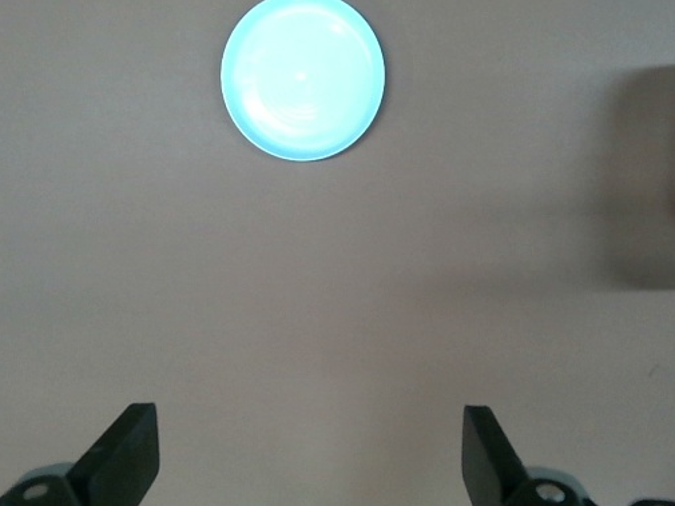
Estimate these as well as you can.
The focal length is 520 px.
**Estimate the camera's range to the spot at pixel column 103, row 303. Answer in millimeters. Roughly is fine. Tell me briefly.**
Estimated at 663 millimeters.

**How far does the spot at pixel column 197, row 8 sit from the blue plate near column 302, row 75 in millimeters? Roughly is fine. Tell me briefly.**
About 144 millimeters apart.

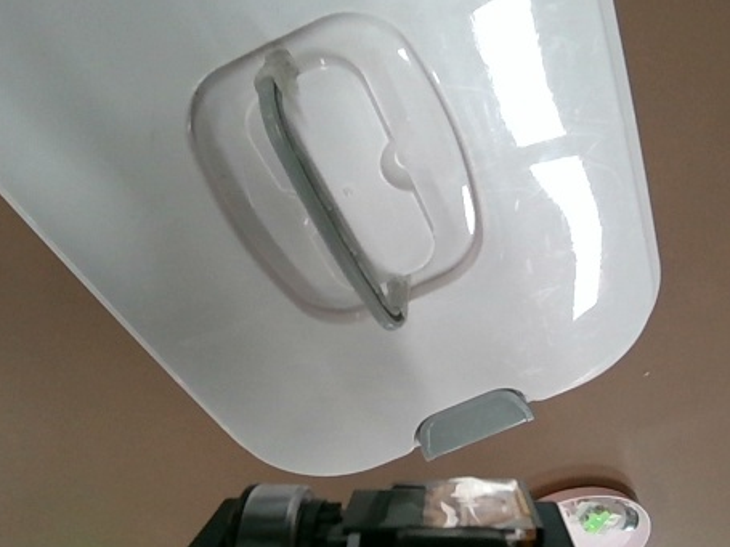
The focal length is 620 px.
**Estimate the camera's range to the switch near column 475, row 421. Answer in millimeters. Roughly is fine. Tell me briefly.**
Estimated at 325 millimeters.

**How far does the switch near column 475, row 421 sit from the spot at pixel column 613, row 398 in millimeters? Roughly is fine. Tell me briefly.**
About 281 millimeters apart.

